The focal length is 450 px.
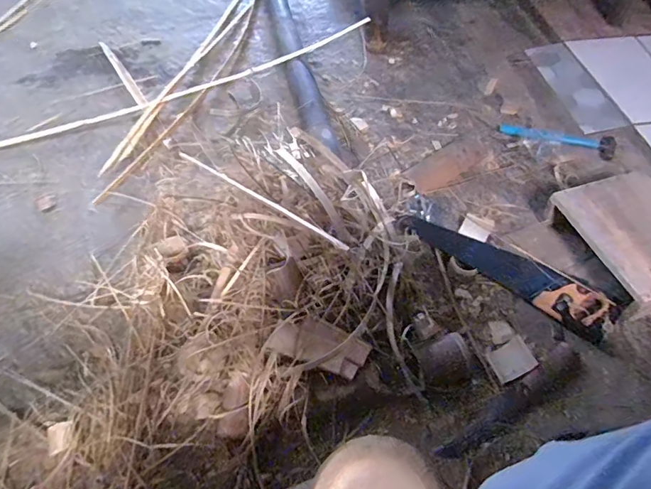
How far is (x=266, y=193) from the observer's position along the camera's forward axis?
0.775 metres

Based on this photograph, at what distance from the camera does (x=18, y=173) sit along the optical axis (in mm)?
1108

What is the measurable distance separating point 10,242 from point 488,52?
1375 millimetres

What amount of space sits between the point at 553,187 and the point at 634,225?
0.251 meters

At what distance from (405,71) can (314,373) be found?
0.962 meters

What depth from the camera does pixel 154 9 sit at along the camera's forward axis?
154.4cm

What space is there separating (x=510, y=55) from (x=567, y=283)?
32.08 inches

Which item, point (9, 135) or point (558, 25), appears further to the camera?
point (558, 25)

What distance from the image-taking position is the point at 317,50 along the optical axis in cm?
134.2

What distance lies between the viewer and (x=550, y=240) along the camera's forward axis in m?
0.947

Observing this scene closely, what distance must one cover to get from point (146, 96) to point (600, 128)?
1195 millimetres

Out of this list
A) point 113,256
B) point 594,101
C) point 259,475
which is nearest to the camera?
point 259,475

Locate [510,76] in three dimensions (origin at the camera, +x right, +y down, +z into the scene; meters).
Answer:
(0.541, -0.489, 1.286)

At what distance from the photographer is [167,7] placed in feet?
5.065

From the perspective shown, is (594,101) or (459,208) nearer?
(459,208)

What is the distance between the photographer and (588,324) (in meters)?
0.810

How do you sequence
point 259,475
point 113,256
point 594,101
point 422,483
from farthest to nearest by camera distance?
point 594,101
point 113,256
point 259,475
point 422,483

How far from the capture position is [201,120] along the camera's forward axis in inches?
48.00

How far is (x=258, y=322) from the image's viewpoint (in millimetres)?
747

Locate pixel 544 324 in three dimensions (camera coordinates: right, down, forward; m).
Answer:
(0.409, 0.149, 0.822)

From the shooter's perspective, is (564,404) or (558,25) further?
(558,25)

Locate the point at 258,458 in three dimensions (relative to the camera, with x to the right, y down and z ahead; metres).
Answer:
(-0.101, 0.328, 0.700)

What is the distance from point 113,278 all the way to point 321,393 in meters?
0.495
